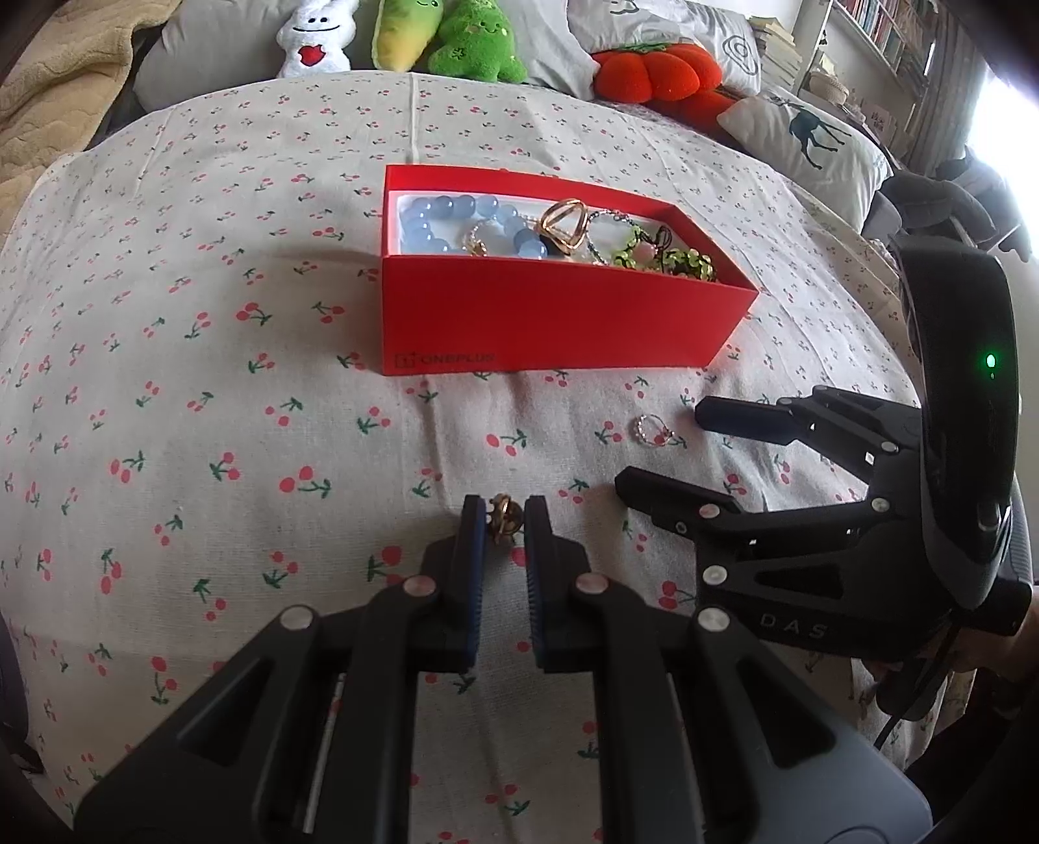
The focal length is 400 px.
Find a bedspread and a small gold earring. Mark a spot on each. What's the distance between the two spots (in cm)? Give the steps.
Bedspread: pixel (194, 422), depth ≈ 12.2 cm
Small gold earring: pixel (502, 513), depth ≈ 12.5 cm
Difference in the image plane ≈ 12.3 cm
Depth difference = 12.5 − 12.2 = 0.3 cm
Total distance = √(difference in the image plane² + depth difference²) = √(12.3² + 0.3²) = 12.3 cm
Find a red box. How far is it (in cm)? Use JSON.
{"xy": [552, 324], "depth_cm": 15.6}
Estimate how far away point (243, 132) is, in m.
0.26
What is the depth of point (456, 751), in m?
0.08
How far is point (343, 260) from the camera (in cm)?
18.9
